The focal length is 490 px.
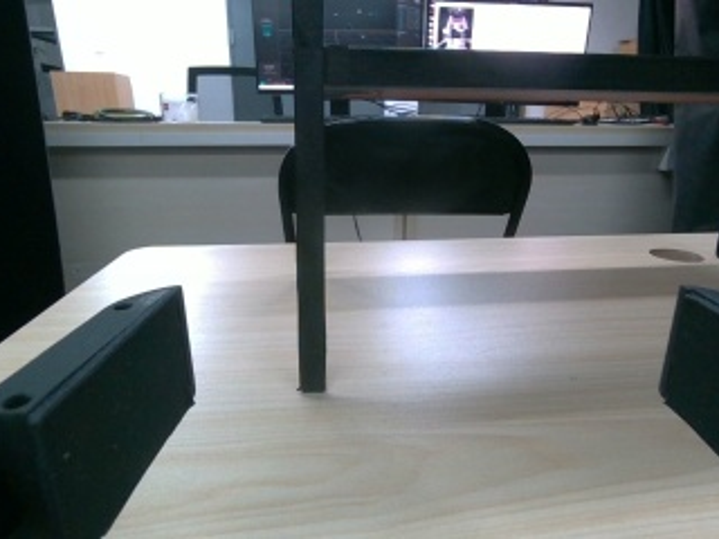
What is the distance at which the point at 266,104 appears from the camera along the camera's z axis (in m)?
2.213

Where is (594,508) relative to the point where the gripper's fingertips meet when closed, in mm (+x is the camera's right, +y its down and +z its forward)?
(70, 78, 57)

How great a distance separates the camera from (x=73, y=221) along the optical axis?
144.4 cm

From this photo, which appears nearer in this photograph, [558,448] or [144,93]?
[558,448]

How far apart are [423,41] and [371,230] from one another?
31.67 inches

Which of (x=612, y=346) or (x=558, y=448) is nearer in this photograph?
(x=558, y=448)

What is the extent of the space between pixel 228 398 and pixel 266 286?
17.5cm

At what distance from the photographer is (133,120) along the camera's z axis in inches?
57.82

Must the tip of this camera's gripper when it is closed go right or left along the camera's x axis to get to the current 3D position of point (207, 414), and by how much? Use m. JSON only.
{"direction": "left", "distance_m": 0.086}

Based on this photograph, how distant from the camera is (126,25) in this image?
313.6cm

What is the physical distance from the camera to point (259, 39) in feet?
5.558

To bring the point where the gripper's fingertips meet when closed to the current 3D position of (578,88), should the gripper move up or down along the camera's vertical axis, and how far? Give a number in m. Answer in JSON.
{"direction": "up", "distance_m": 0.092}

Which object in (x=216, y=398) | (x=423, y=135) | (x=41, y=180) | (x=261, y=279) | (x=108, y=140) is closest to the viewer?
(x=216, y=398)

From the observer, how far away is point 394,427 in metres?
0.223

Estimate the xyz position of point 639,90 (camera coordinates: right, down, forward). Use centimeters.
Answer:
(13.1, -8.3, 22.2)

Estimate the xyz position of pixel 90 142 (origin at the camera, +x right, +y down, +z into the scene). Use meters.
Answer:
(-0.741, -0.351, 1.372)

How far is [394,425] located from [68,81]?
3746 mm

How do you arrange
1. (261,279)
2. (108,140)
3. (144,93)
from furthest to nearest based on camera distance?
(144,93), (108,140), (261,279)

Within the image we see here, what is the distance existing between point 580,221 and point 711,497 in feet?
5.201

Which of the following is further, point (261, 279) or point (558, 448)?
point (261, 279)

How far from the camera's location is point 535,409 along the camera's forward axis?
23.4 cm

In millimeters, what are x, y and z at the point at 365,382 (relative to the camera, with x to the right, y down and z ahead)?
(3, 61, 263)

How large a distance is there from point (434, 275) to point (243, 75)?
2.026m

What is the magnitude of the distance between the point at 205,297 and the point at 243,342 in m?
0.098

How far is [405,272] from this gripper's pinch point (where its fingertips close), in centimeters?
33.7

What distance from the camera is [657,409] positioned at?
231 millimetres

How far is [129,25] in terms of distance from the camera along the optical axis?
3.126m
